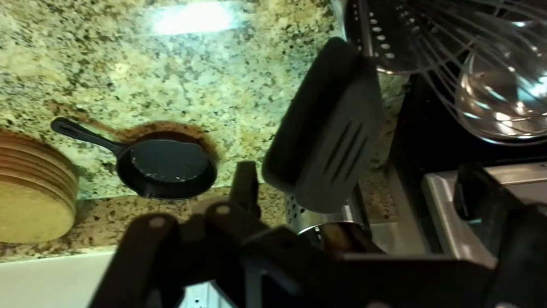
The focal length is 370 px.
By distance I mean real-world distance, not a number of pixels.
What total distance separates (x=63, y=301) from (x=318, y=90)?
0.580 metres

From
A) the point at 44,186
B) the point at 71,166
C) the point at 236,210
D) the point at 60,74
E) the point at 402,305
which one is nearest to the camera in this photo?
the point at 402,305

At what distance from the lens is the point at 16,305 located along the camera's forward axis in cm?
61.2

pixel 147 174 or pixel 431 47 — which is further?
pixel 147 174

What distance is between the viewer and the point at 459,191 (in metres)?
0.156

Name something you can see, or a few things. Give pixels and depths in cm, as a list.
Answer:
- slotted spatula (339, 154): 27.2 cm

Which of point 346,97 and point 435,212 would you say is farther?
point 435,212

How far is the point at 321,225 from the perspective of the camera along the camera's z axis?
1.576 ft

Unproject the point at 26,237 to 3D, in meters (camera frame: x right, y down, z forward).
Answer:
(-0.403, 0.136, 0.626)

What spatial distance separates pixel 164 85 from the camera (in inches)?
20.42

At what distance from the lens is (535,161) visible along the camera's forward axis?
523mm

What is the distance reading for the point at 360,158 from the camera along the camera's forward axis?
30.0 centimetres

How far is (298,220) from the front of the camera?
505mm

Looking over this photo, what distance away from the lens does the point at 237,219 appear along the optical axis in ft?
0.370

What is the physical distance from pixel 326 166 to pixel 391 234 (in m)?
0.432

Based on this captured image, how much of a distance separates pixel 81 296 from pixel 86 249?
73mm

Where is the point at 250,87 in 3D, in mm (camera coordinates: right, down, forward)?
(-33, -96, 531)

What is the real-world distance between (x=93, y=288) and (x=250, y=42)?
0.467 meters
